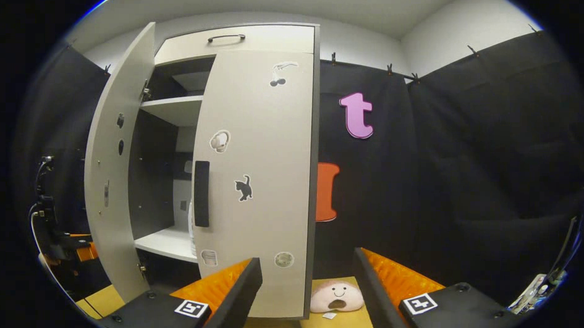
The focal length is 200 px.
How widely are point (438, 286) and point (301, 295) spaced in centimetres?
48.3

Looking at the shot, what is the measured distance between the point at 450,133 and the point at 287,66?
2.919ft

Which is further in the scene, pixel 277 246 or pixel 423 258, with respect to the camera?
pixel 423 258

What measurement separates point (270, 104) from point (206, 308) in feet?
1.540

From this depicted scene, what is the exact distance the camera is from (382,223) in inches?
35.59

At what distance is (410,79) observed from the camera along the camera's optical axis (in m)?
1.045

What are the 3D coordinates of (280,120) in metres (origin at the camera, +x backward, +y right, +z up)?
(-0.460, -0.029, 0.117)

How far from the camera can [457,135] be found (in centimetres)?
73.1

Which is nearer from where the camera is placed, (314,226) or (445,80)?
(314,226)

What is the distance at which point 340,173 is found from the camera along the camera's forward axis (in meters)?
0.919

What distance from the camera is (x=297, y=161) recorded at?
0.452m

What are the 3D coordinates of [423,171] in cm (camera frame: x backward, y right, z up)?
(-91.8, 72.4, -4.0)

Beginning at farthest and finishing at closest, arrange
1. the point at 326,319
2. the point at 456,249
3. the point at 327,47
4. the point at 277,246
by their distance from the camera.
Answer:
the point at 327,47, the point at 456,249, the point at 326,319, the point at 277,246

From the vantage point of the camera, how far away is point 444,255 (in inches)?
27.06

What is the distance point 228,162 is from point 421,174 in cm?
99.3

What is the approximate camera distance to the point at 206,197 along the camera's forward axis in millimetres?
405

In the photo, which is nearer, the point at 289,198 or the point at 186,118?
the point at 289,198

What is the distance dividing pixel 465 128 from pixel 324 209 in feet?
2.822

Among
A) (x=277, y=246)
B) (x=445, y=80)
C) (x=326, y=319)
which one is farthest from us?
(x=445, y=80)

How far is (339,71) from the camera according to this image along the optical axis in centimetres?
100.0

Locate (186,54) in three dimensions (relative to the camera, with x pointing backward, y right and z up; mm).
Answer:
(-478, -347, 407)

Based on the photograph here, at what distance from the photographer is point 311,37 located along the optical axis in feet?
1.654

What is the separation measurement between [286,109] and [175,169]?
54.2 cm
